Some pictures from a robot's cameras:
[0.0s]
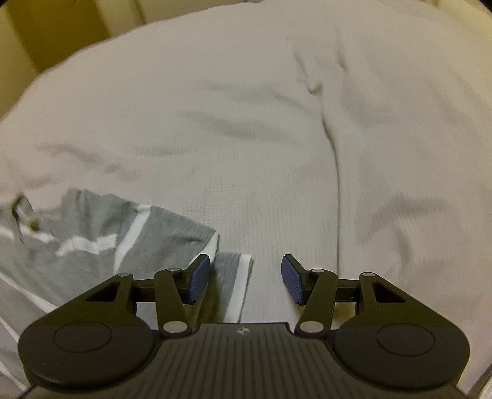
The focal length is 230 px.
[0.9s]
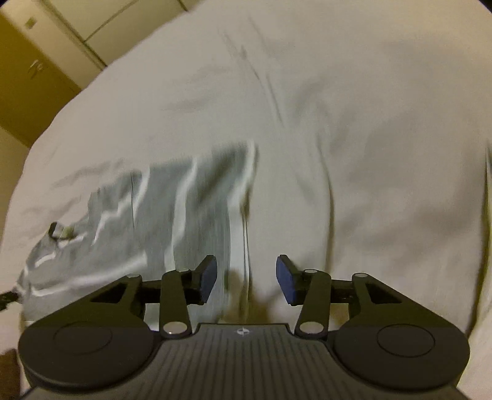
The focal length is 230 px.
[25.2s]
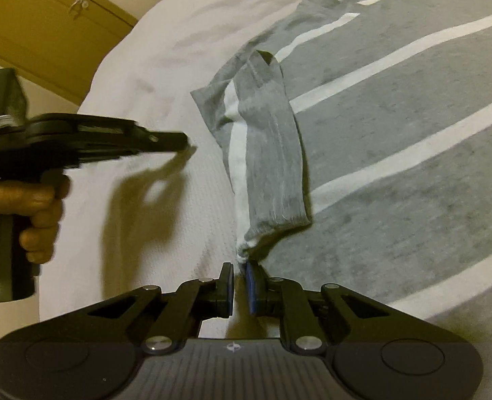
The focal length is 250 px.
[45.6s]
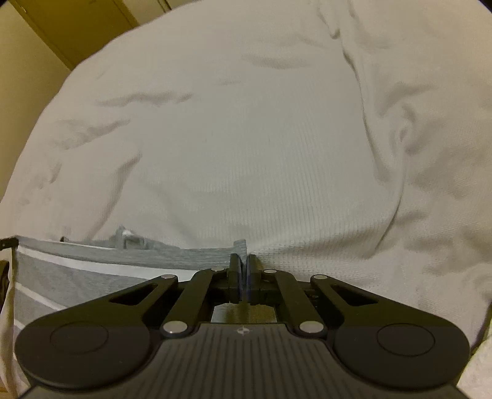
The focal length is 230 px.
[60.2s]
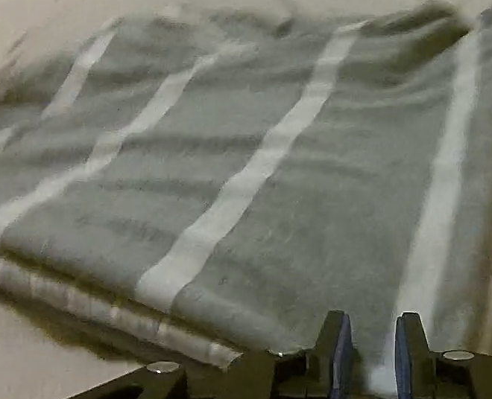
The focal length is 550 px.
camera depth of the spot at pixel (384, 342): 15.2 cm
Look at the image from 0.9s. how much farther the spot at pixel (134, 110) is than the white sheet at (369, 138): 21.0 cm
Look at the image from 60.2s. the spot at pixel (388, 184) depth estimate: 22.2 cm
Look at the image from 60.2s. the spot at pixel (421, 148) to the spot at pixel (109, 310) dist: 14.8 cm
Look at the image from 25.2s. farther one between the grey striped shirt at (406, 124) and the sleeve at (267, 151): the sleeve
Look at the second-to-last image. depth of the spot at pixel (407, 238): 15.1 cm
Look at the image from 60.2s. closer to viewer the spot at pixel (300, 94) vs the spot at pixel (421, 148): the spot at pixel (421, 148)
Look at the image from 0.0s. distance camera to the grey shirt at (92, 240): 20.2 cm
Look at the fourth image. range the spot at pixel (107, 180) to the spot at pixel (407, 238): 39.3 cm
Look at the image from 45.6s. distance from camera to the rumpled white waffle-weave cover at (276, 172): 21.3 cm
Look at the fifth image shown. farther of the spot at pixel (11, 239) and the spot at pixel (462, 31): the spot at pixel (462, 31)
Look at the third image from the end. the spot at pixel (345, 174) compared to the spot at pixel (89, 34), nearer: the spot at pixel (345, 174)
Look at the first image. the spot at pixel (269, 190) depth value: 20.0 cm
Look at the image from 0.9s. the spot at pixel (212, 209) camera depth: 23.2 cm
